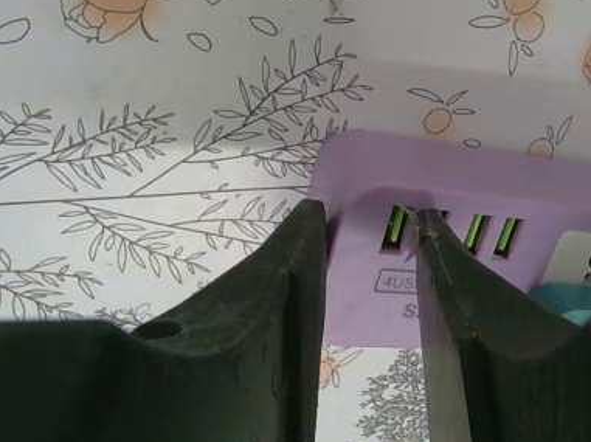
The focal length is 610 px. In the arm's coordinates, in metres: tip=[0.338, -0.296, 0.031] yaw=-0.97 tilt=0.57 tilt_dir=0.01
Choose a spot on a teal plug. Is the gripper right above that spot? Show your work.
Teal plug: at (577, 303)
Spot straight below the gripper: (368, 217)
Gap right in the picture ~ 0.053 m
Gap up in the picture ~ -0.028 m
Picture right, in the arm's axes = (cos(yaw), sin(yaw)) = (cos(-0.97), sin(-0.97)) = (0.565, -0.825)
Picture up, in the arm's axes = (-sin(yaw), cos(yaw)) = (0.825, 0.565)
Move = gap right * picture right + gap up * picture up = 0.053 * (0.565, -0.825) + (-0.028) * (0.825, 0.565) = (0.007, -0.060) m
Goal = tip + move = (0.338, -0.296) + (0.007, -0.060) = (0.345, -0.356) m
Length of the move = sqrt(0.007**2 + (-0.060)**2) = 0.060 m
Lined up (within 0.02 m)? 0.060 >= 0.02, so no
